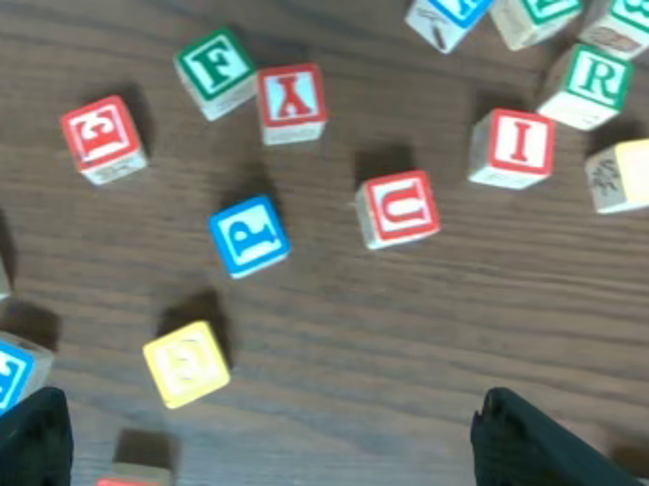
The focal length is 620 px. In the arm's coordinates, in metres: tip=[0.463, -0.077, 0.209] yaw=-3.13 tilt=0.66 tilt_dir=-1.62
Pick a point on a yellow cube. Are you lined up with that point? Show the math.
Yellow cube: at (190, 373)
Spot straight below the gripper: (243, 363)
Offset right in the picture ≈ -0.024 m
Offset up in the picture ≈ -0.004 m
Picture right, in the arm's axes = (cos(yaw), sin(yaw)) = (cos(-3.13), sin(-3.13)) = (-1.000, -0.012)
Picture up, in the arm's axes = (-sin(yaw), cos(yaw)) = (0.012, -1.000)
Move = offset right × picture right + offset up × picture up = -0.024 × (-1.000, -0.012) + (-0.004) × (0.012, -1.000) = (0.024, 0.004) m
New position = tip + move = (0.463, -0.077) + (0.024, 0.004) = (0.487, -0.073) m
Length of the move = √(0.024² + 0.004²) = 0.024 m
Lined up (within 0.02 m)? 0.024 ≥ 0.02, so no
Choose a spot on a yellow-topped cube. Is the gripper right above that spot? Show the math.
Yellow-topped cube: at (636, 175)
Spot straight below the gripper: (243, 363)
Offset right in the picture ≈ 0.186 m
Offset up in the picture ≈ 0.091 m
Picture right, in the arm's axes = (cos(yaw), sin(yaw)) = (cos(-3.13), sin(-3.13)) = (-1.000, -0.012)
Picture up, in the arm's axes = (-sin(yaw), cos(yaw)) = (0.012, -1.000)
Move = offset right × picture right + offset up × picture up = 0.186 × (-1.000, -0.012) + 0.091 × (0.012, -1.000) = (-0.185, -0.093) m
New position = tip + move = (0.463, -0.077) + (-0.185, -0.093) = (0.278, -0.170) m
Length of the move = √((-0.185)² + (-0.093)²) = 0.207 m
Lined up (within 0.02 m)? 0.207 ≥ 0.02, so no
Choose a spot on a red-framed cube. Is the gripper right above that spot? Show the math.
Red-framed cube: at (97, 126)
Spot straight below the gripper: (243, 363)
Offset right in the picture ≈ -0.072 m
Offset up in the picture ≈ 0.109 m
Picture right, in the arm's axes = (cos(yaw), sin(yaw)) = (cos(-3.13), sin(-3.13)) = (-1.000, -0.012)
Picture up, in the arm's axes = (-sin(yaw), cos(yaw)) = (0.012, -1.000)
Move = offset right × picture right + offset up × picture up = -0.072 × (-1.000, -0.012) + 0.109 × (0.012, -1.000) = (0.073, -0.108) m
New position = tip + move = (0.463, -0.077) + (0.073, -0.108) = (0.536, -0.185) m
Length of the move = √(0.073² + (-0.108)²) = 0.130 m
Lined up (within 0.02 m)? 0.130 ≥ 0.02, so no
